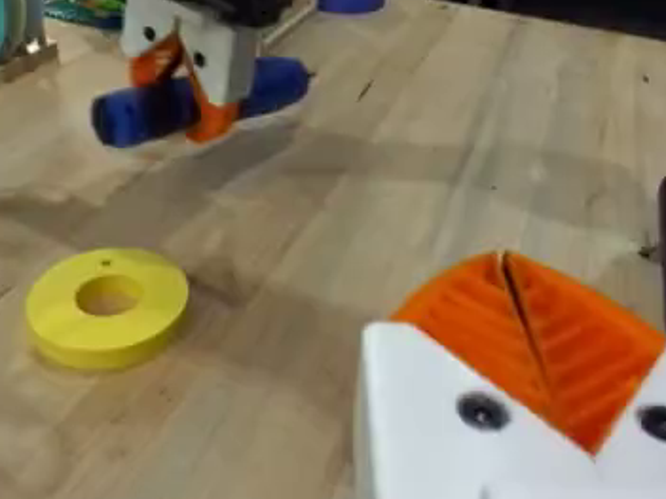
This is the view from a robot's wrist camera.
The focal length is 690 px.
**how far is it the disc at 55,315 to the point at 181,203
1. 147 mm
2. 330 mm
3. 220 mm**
1.

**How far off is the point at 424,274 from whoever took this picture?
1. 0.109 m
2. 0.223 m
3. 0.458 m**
3.

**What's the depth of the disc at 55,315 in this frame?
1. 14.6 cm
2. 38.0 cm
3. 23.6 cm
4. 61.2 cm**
2.

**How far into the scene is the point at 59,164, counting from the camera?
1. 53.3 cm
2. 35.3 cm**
1.

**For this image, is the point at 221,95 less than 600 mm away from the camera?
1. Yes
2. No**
1.

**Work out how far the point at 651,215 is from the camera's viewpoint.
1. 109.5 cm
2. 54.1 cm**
2.

